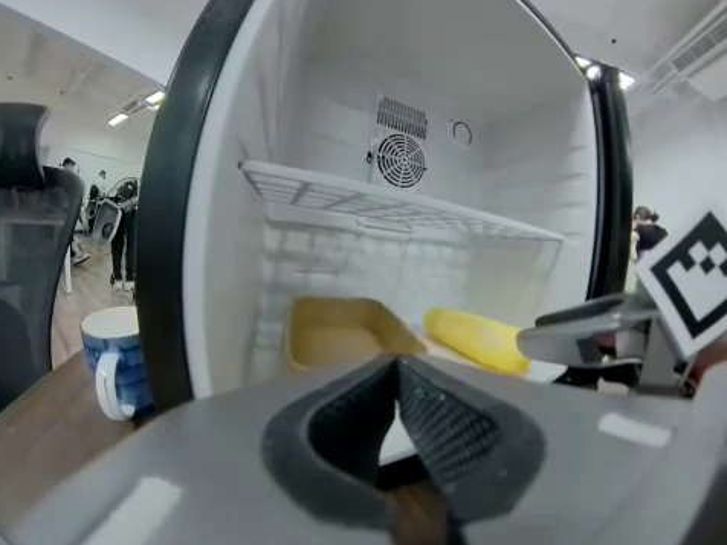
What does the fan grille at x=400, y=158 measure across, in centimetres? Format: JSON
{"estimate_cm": 8.2}
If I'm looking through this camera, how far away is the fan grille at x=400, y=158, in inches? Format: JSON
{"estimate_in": 13.3}
